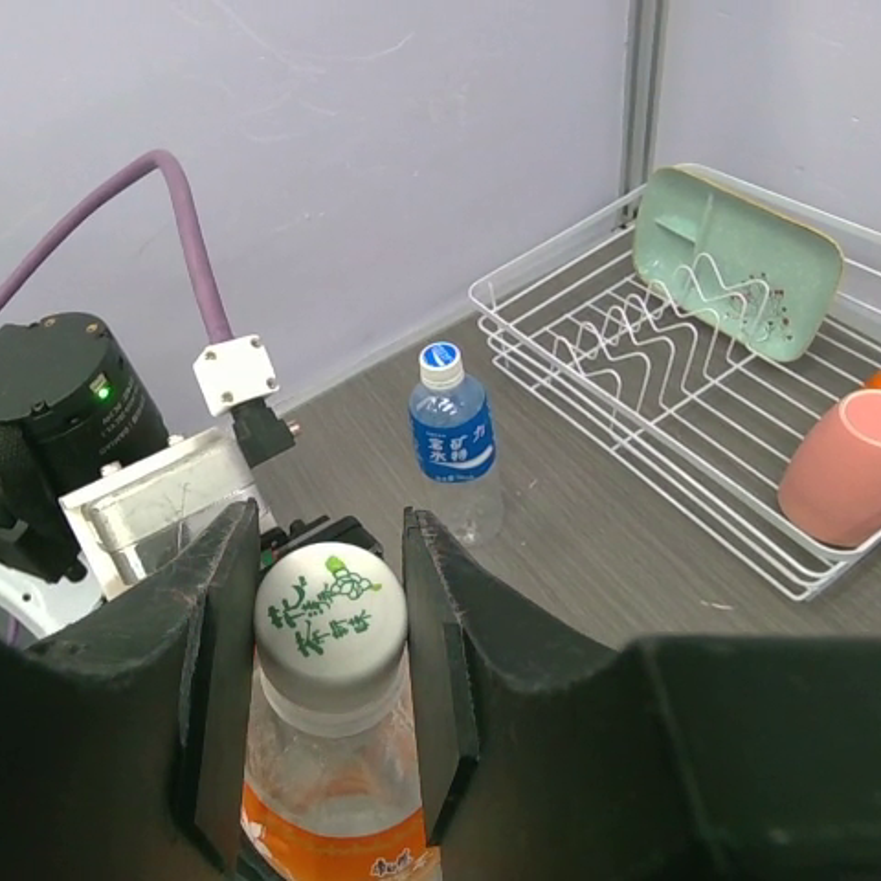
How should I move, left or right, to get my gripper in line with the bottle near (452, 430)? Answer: Easy: right.
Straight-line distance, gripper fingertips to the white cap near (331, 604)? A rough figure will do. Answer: Estimated at 25 millimetres.
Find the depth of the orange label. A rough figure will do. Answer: It's roughly 159 millimetres from the lens.
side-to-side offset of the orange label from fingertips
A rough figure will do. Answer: 7 millimetres left.
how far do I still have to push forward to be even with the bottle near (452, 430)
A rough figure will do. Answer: About 267 millimetres.
